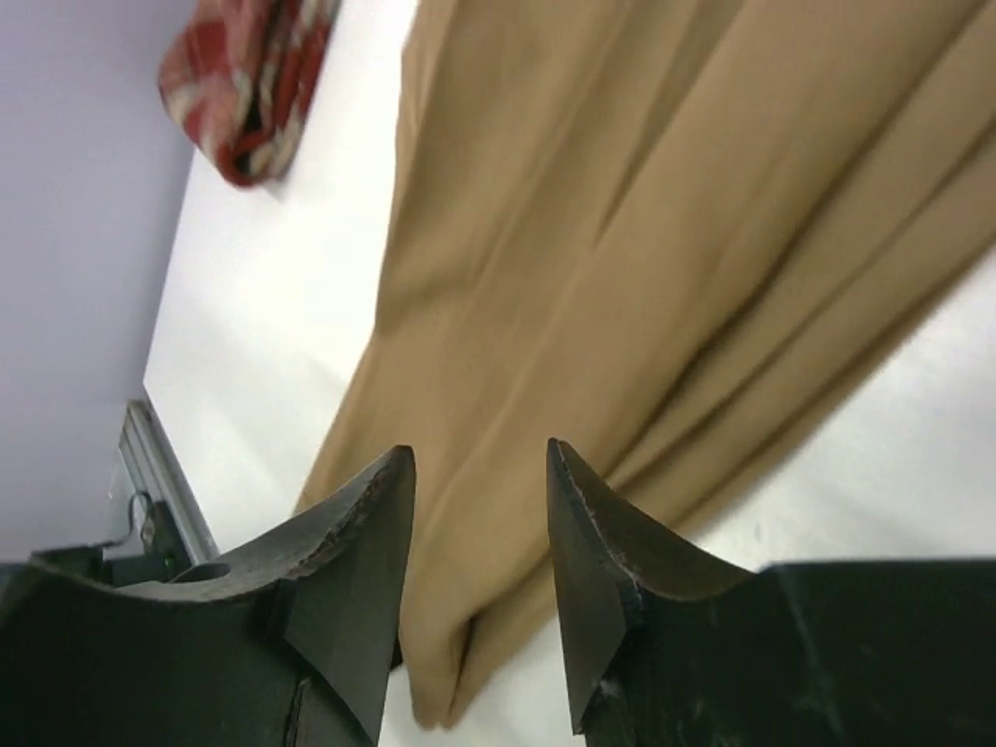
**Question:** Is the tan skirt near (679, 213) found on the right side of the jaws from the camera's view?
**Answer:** yep

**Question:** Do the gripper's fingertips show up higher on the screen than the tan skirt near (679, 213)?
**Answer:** nope

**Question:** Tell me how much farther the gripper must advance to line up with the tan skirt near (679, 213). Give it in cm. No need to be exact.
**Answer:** 11

